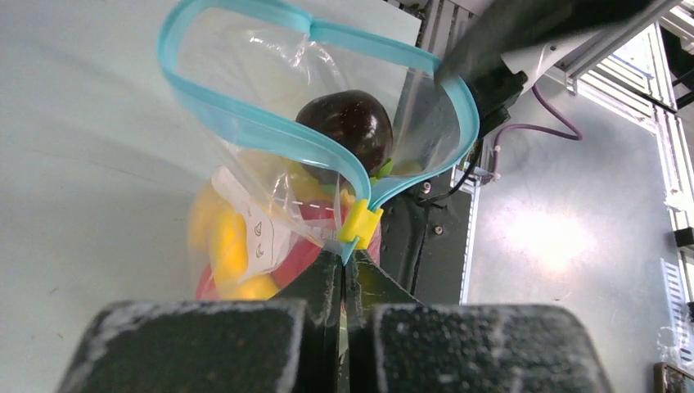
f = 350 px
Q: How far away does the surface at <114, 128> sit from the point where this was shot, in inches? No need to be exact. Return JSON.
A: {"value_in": 14}
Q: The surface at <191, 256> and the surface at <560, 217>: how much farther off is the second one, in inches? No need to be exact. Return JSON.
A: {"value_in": 7}
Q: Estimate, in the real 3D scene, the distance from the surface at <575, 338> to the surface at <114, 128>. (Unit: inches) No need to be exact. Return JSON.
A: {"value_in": 17}
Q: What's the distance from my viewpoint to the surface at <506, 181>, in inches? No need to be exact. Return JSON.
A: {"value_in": 20}
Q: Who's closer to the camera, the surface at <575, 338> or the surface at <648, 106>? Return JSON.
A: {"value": "surface at <575, 338>"}
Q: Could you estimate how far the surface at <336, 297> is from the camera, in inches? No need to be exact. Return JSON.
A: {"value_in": 3}
